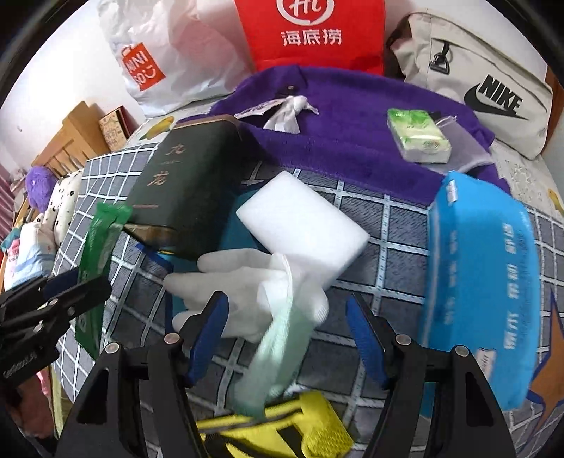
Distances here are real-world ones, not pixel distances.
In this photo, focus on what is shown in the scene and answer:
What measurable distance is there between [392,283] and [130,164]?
14.27 inches

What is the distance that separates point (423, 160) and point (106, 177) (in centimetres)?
46.3

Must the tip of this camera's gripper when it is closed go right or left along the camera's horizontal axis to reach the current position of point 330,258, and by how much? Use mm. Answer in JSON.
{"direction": "right", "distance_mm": 25}

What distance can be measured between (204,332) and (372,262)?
4.85 inches

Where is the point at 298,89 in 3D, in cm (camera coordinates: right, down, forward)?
(1.9, -23.7, 28.3)

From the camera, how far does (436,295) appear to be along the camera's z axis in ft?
0.356

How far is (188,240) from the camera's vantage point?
0.136m

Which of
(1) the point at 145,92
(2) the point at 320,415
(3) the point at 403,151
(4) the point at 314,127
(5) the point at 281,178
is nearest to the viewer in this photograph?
(2) the point at 320,415

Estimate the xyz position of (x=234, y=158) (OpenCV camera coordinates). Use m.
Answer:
(-0.045, -0.070, 0.176)

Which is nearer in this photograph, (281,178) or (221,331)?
(221,331)

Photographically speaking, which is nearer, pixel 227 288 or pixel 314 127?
pixel 227 288

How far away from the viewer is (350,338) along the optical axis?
0.130 metres

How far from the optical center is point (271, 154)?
19.5cm

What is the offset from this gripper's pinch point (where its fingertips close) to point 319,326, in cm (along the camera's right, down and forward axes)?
(2.1, 2.2, 0.8)

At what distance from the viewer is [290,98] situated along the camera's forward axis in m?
0.231

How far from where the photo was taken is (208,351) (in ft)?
0.264

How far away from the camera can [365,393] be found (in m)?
0.108

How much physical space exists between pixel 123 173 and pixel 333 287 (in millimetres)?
329

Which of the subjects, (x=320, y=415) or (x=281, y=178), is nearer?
(x=320, y=415)

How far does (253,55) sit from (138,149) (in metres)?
0.254

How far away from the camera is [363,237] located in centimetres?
12.9

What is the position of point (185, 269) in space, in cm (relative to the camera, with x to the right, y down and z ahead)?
(-8.8, 2.6, 17.4)

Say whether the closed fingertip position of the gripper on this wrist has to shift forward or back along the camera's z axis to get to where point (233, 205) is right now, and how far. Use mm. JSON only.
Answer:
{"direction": "forward", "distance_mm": 65}

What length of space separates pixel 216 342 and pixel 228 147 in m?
0.146

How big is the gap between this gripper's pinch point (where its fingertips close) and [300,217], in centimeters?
5.2

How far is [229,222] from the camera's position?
18.7 cm

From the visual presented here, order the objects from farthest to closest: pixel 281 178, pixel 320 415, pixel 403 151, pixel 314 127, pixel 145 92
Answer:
pixel 145 92 > pixel 314 127 > pixel 403 151 > pixel 281 178 > pixel 320 415
